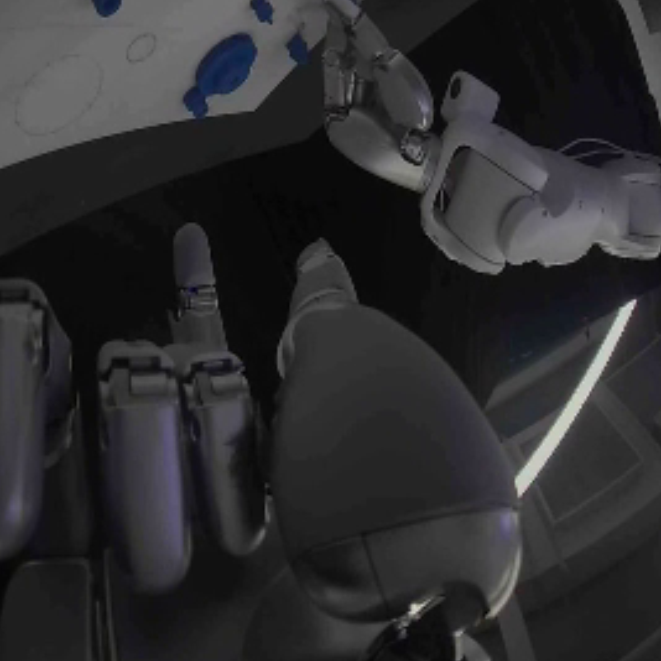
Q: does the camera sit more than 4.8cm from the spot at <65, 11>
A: Yes.
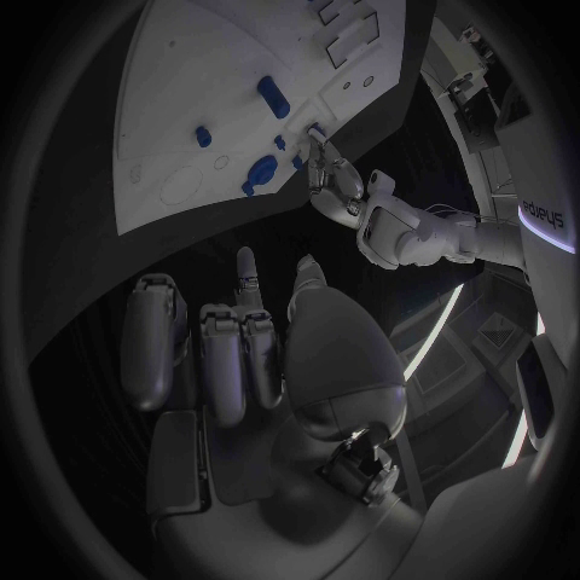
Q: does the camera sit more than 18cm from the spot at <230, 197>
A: Yes.
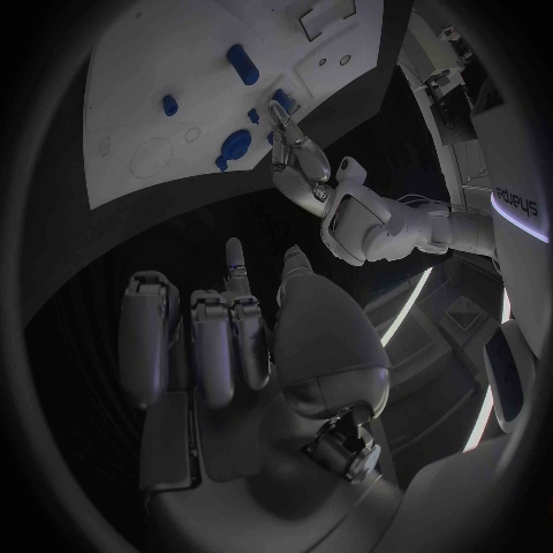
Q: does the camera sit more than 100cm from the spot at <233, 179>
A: No.
